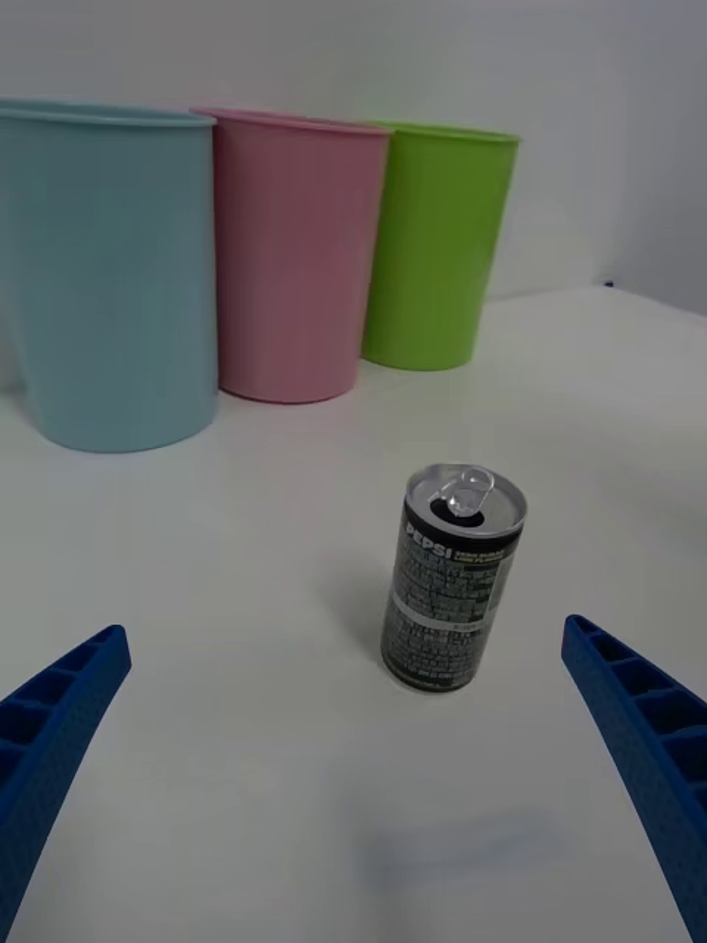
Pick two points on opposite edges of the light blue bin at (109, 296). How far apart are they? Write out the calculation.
Real span ≈ 26.6 cm
Edges: (108, 106), (108, 451)
Span in the image = 451 - 106 = 345 px
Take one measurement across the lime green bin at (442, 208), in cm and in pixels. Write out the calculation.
Real span ≈ 22.2 cm
Edges: (428, 369), (452, 129)
Span in the image = √((452 - 428)² + (369 - 129)²) = 241 px
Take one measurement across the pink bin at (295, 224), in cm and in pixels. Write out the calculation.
Real span ≈ 22.3 cm
Edges: (262, 400), (295, 117)
Span in the image = √((295 - 262)² + (400 - 117)²) = 285 px
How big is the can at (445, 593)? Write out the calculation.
Real span ≈ 11.0 cm
Edges: (424, 688), (474, 466)
Span in the image = √((474 - 424)² + (688 - 466)²) = 228 px
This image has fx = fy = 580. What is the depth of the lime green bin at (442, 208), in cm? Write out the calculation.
Depth = focal length × real span / span in the image = 580 × 22.2 / 241 = 53.4 cm
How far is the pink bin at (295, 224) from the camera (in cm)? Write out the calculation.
Depth = focal length × real span / span in the image = 580 × 22.3 / 285 = 45.4 cm
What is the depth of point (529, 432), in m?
0.523
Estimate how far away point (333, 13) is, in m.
0.522
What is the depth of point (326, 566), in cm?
35.6
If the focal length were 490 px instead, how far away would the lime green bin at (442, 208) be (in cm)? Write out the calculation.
Depth = focal length × real span / span in the image = 490 × 22.2 / 241 = 45.1 cm
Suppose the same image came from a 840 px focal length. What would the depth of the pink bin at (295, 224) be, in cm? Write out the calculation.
Depth = focal length × real span / span in the image = 840 × 22.3 / 285 = 65.7 cm
